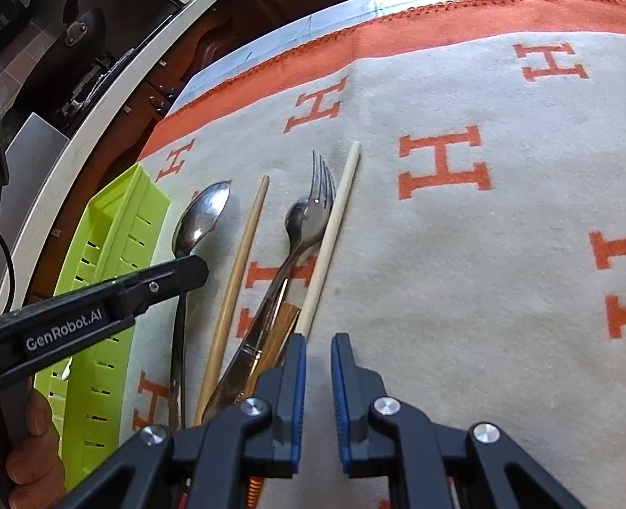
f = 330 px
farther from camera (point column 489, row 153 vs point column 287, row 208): point column 287, row 208
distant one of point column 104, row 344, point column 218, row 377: point column 104, row 344
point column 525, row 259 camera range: 11 centimetres
